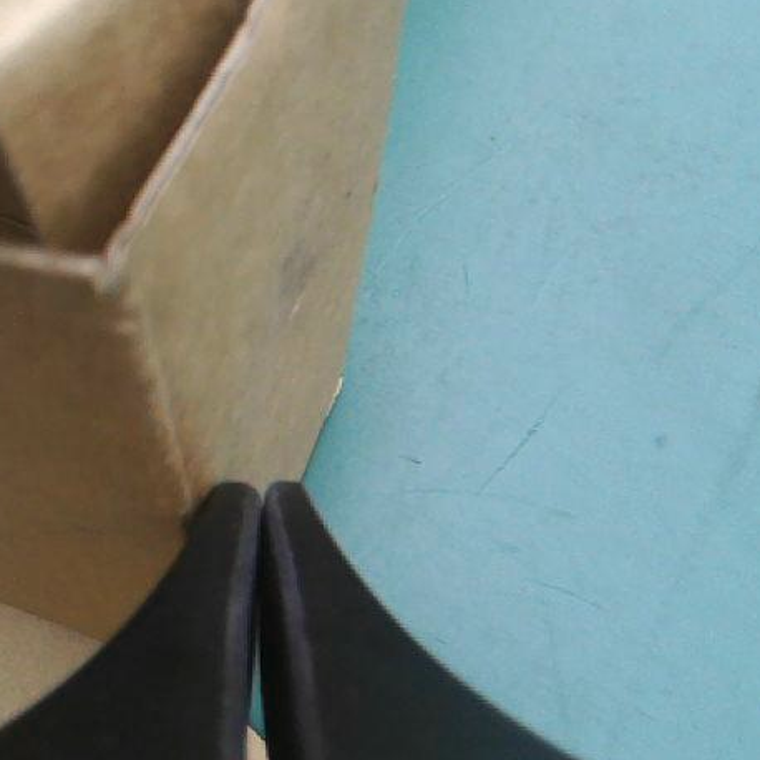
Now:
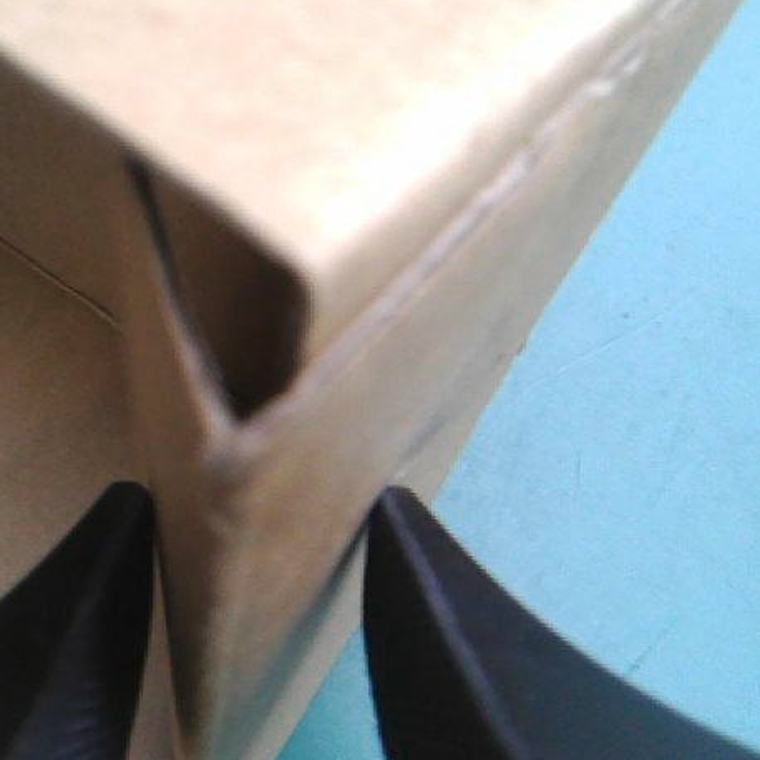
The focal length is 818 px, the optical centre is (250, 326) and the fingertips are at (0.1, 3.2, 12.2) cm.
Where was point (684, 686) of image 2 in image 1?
[575, 438]
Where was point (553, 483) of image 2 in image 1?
[445, 296]
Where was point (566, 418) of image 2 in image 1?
[451, 239]
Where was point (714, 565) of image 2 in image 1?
[592, 337]
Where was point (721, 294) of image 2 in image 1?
[575, 102]
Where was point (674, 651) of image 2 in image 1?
[564, 412]
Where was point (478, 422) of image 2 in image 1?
[365, 254]
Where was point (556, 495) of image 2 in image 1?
[449, 305]
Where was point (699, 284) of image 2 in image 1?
[555, 97]
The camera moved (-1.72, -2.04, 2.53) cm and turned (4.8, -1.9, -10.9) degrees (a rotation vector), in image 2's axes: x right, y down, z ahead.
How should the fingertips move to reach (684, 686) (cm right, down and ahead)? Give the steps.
Match in image 1: (575, 438)
Lens distortion: small
Corrected for the turn = (575, 438) rotated by (-4.8, 1.9, 10.9) degrees = (578, 575)
Parallax in y = 575 - 686 = -111 px
Pixels from centre = 575 - 326 = 249 px
Depth = (focal length * move down - pixels from centre * move ahead) / parallax = (818 * (-2.04) - 249 * 2.53) / (-111) = (-1668.72 - 629.97) / (-111) = -2298.69 / (-111) = 20.7 cm
Right of the camera = (x - centre x) * depth / focal length = (684 - 250) * 20.7 / 818 = 11.0 cm
Down from the camera = (y - centre y) * depth / focal length = (686 - 326) * 20.7 / 818 = 9.1 cm
From the fingertips = (right, down, depth) - fingertips = (11.0, 9.1, 20.7) - (0.1, 3.2, 12.2) = (10.9, 5.9, 8.5) cm
Between the fingers? no
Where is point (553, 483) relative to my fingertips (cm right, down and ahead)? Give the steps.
Match in image 1: (445, 296)
Lens distortion: small
Corrected for the turn = (445, 296) rotated by (-4.8, 1.9, 10.9) degrees = (470, 405)
Parallax in x = 470 - 553 = -83 px
Pixels from centre = 470 - 250 = 220 px
Depth = (focal length * move right - pixels from centre * move ahead) / parallax = (818 * (-1.72) - 220 * 2.53) / (-83) = (-1406.96 - 556.6) / (-83) = -1963.56 / (-83) = 23.7 cm
Right of the camera = (x - centre x) * depth / focal length = (553 - 250) * 23.7 / 818 = 8.8 cm
Down from the camera = (y - centre y) * depth / focal length = (483 - 326) * 23.7 / 818 = 4.5 cm
From the fingertips = (right, down, depth) - fingertips = (8.8, 4.5, 23.7) - (0.1, 3.2, 12.2) = (8.7, 1.3, 11.5) cm
Between the fingers? no
